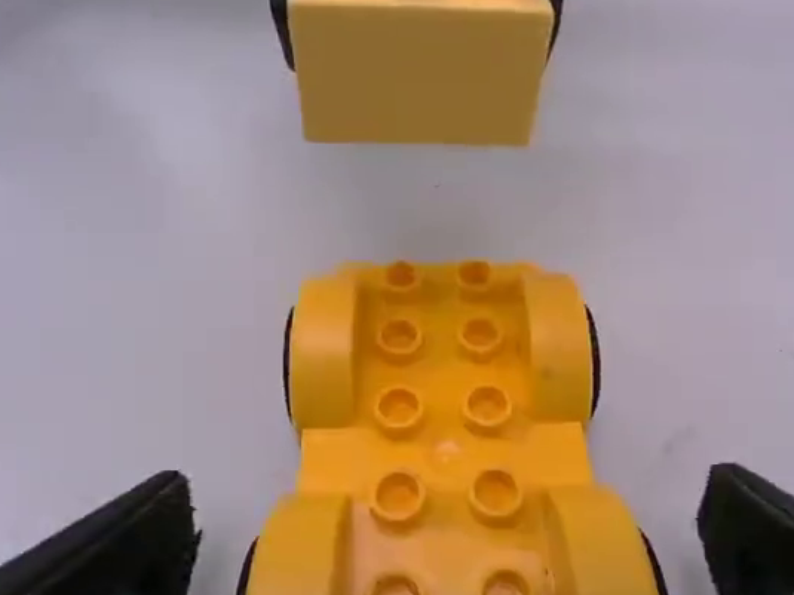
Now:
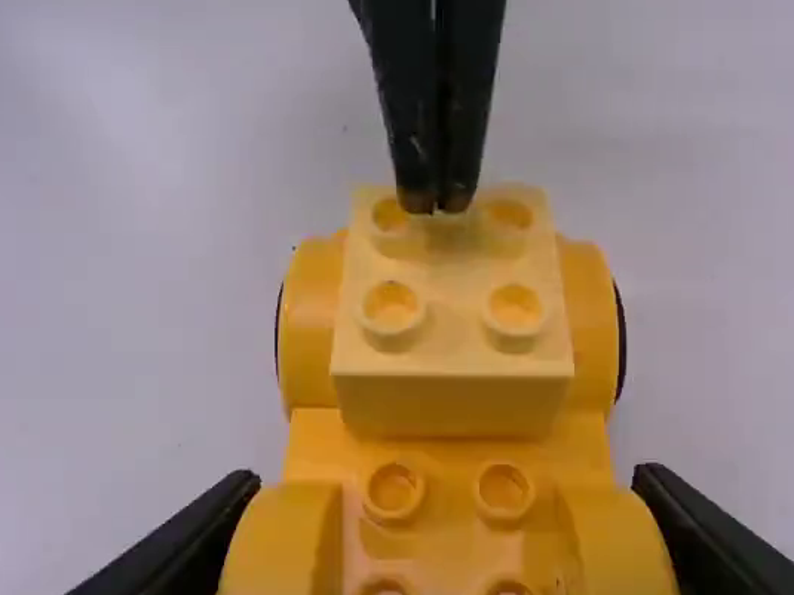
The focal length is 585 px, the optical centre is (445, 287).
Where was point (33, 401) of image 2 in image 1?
[140, 421]
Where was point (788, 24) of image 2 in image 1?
out of view
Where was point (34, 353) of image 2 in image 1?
[142, 375]
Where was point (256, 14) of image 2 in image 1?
hidden
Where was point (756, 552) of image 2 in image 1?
on the gripper
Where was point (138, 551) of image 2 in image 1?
on the gripper
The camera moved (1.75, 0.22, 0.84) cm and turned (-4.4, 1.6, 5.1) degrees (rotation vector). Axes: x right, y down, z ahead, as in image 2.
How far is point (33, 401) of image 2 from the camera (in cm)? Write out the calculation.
In image 1: (140, 421)
Lens distortion: small
Without the rotation = (140, 421) rotated by (4.4, -1.6, -5.1) degrees = (135, 403)
Disparity in x = 135 − 33 = 102 px
Pixels from centre = 135 − 445 = -310 px
Depth = (focal length × move right − pixels from centre × move ahead) / disparity = (585 × 1.75 − (-310) × 0.84) / 102 = (1023.75 − (-260.4)) / 102 = 1284.15 / 102 = 12.6 cm
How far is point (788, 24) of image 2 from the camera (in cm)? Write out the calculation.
In image 1: out of view, so can't triangulate
Depth by eye ≈ 20.8 cm
